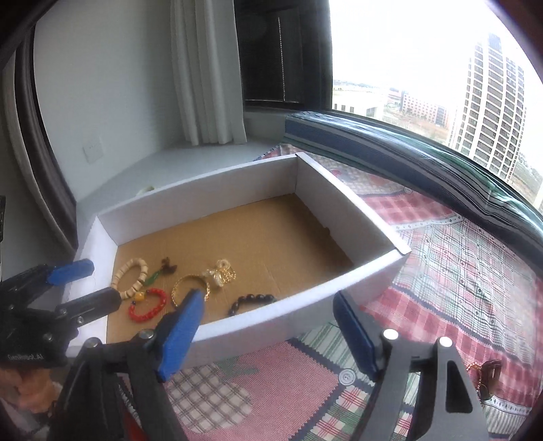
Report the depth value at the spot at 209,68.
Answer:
0.561 m
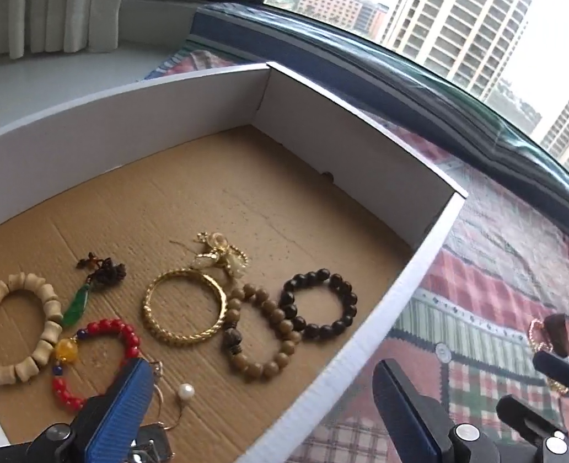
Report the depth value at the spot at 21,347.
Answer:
0.184 m
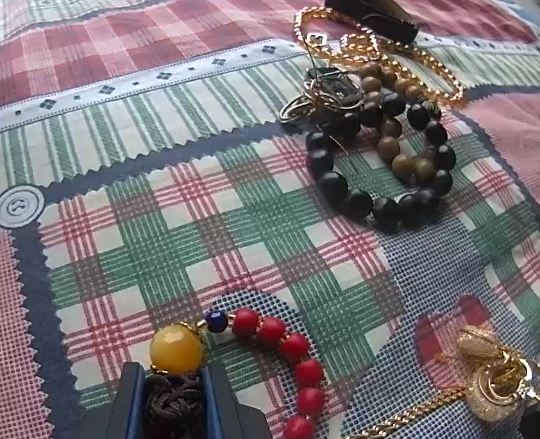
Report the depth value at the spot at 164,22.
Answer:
0.243 m
